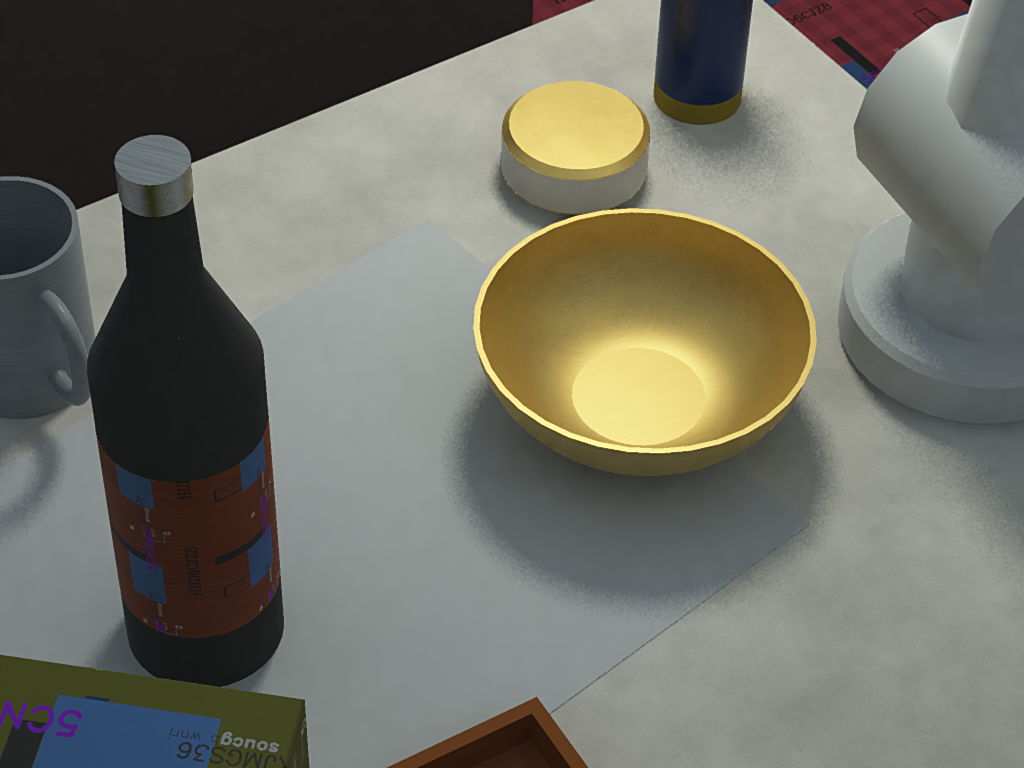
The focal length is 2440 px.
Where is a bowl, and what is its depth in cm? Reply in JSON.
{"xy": [644, 340], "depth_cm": 132.0}
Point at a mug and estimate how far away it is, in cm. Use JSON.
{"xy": [41, 301], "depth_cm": 121.5}
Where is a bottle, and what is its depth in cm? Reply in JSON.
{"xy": [184, 441], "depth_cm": 103.4}
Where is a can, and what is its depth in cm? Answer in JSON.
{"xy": [575, 147], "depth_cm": 138.2}
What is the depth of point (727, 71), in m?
1.426
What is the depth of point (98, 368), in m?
1.035
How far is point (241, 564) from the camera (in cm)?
110.7
